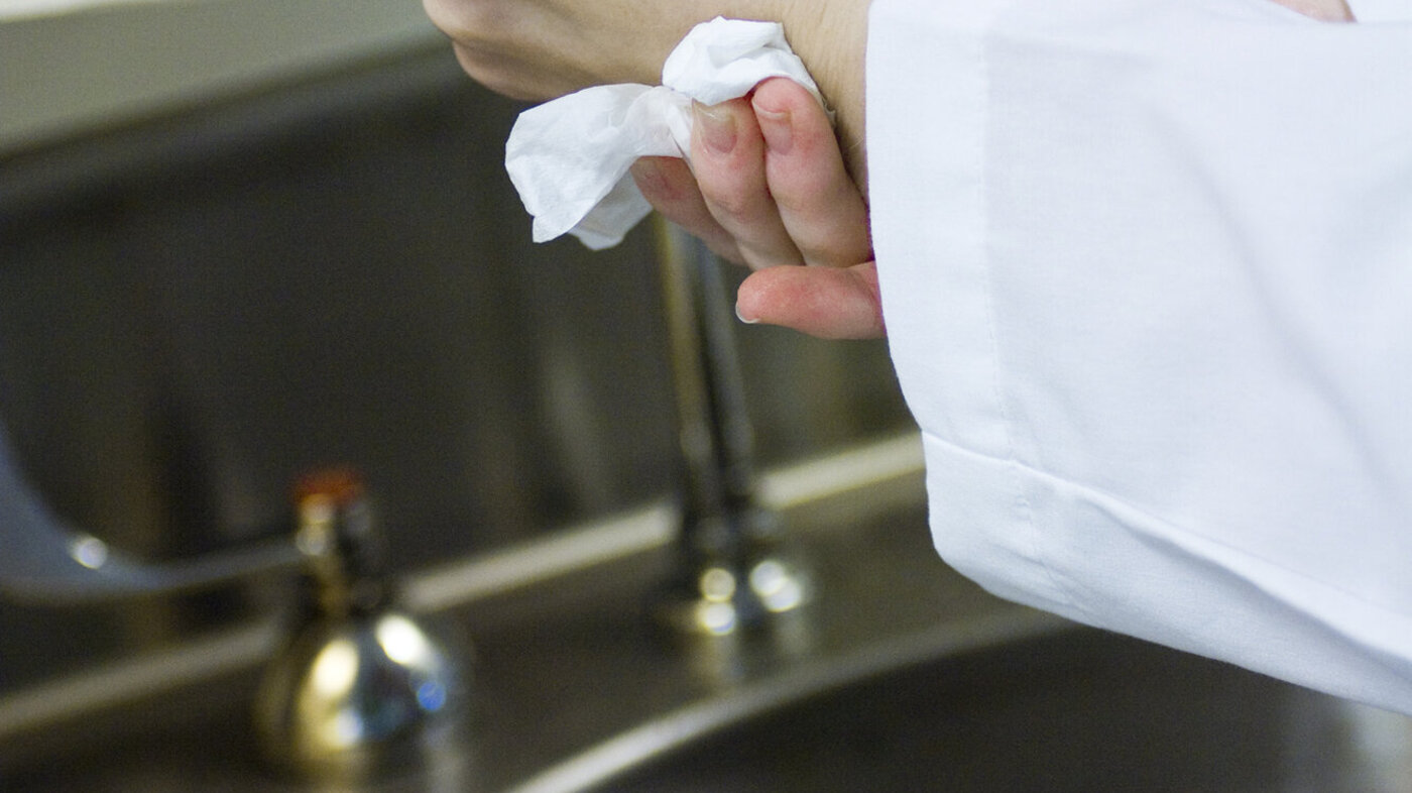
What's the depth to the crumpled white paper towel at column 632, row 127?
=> 62.7 centimetres
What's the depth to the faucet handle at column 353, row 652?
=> 80.1 centimetres
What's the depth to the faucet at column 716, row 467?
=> 91.9 centimetres
